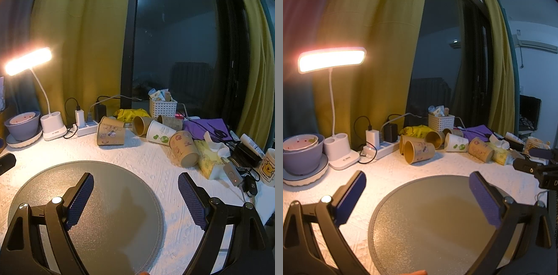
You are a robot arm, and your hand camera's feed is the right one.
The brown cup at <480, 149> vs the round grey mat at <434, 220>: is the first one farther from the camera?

Yes.

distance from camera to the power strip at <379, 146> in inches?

16.7

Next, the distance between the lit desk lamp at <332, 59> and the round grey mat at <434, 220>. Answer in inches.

14.4

